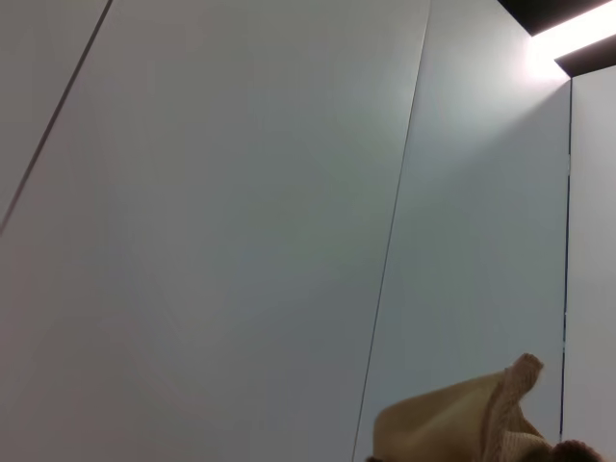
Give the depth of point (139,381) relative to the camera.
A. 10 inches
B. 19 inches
B
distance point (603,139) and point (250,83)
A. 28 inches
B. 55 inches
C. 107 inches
A
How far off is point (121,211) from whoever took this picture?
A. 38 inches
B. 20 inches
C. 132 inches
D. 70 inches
B
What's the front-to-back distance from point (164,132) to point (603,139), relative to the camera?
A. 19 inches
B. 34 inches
A
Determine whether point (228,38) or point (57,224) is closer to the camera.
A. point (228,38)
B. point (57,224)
B
